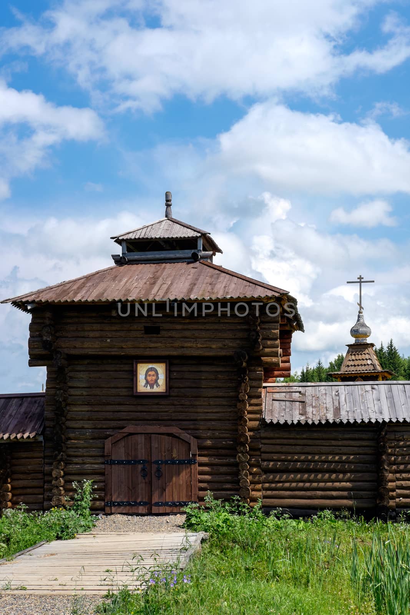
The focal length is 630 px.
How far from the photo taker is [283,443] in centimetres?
1450

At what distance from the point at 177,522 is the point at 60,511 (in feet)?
8.61

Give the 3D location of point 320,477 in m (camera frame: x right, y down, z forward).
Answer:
(2.62, 3.87, 14.38)

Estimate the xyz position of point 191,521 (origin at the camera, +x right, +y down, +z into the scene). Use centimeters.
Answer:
(-26, 423, 1248)

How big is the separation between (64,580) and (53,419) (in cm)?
616

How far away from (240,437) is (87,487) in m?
3.59

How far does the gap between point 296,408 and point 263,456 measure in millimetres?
1347

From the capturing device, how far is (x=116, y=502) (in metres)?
14.3

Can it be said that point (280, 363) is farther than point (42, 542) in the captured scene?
Yes

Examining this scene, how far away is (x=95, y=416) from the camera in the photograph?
48.2ft

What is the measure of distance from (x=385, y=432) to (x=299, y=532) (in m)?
3.76

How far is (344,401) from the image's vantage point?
14766 mm

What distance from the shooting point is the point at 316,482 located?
14398 millimetres

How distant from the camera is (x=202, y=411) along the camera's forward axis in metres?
14.5

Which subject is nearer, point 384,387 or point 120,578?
point 120,578

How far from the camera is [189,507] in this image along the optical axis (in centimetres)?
1357

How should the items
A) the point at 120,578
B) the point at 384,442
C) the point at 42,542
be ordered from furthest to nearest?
the point at 384,442 → the point at 42,542 → the point at 120,578

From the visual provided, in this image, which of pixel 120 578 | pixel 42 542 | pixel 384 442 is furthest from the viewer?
pixel 384 442

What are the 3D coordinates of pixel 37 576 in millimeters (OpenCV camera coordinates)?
(-2445, 3928, 9227)

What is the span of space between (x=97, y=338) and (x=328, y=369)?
46.5 metres

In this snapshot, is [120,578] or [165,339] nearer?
[120,578]

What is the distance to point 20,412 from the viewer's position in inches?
614

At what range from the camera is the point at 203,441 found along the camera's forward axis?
47.2 ft
